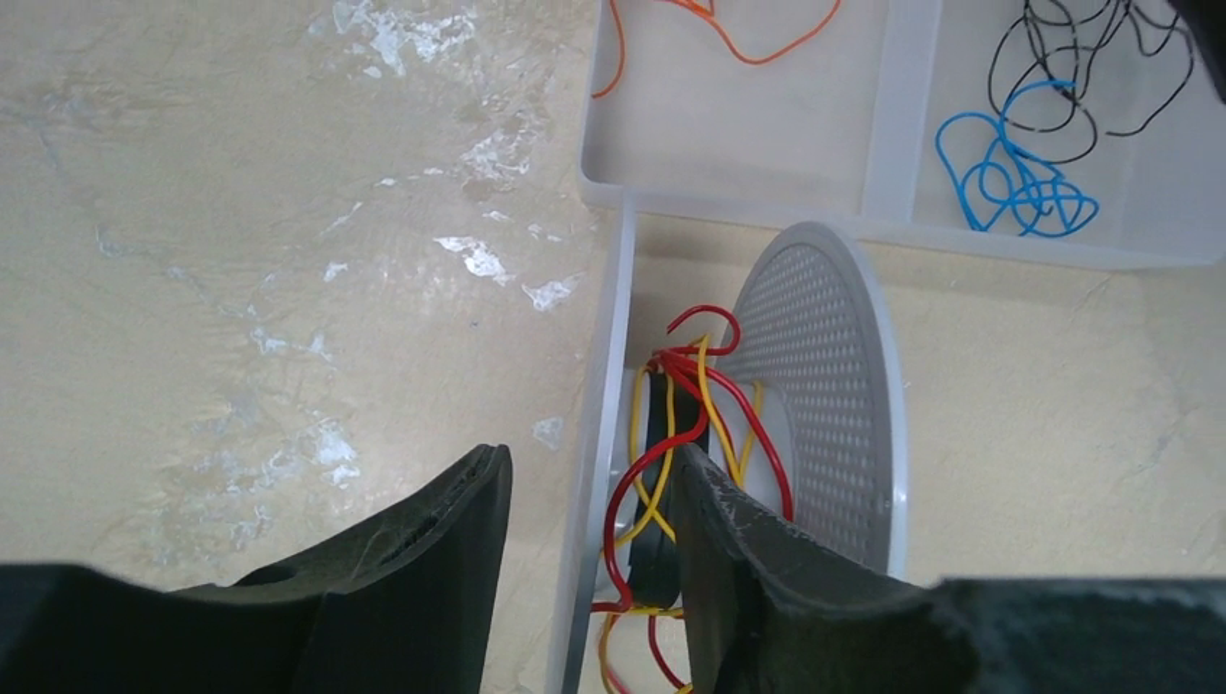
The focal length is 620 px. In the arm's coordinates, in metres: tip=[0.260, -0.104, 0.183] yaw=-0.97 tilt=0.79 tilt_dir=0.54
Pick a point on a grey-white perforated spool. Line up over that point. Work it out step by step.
Grey-white perforated spool: pixel (819, 350)
Spot straight below the gripper: (587, 388)
Offset right in the picture ≈ 0.065 m
Offset up in the picture ≈ 0.024 m
Picture right, in the arm's axes = (cos(yaw), sin(yaw)) = (cos(-0.97), sin(-0.97)) = (0.565, -0.825)
Picture up, in the arm's axes = (-sin(yaw), cos(yaw)) = (0.825, 0.565)
Move = offset right × picture right + offset up × picture up = 0.065 × (0.565, -0.825) + 0.024 × (0.825, 0.565) = (0.057, -0.040) m
Goal = tip + move = (0.260, -0.104) + (0.057, -0.040) = (0.317, -0.144) m
Distance to move = √(0.057² + (-0.040)²) = 0.070 m
Lined up to begin with (within 0.02 m)? 0.070 ≥ 0.02, so no
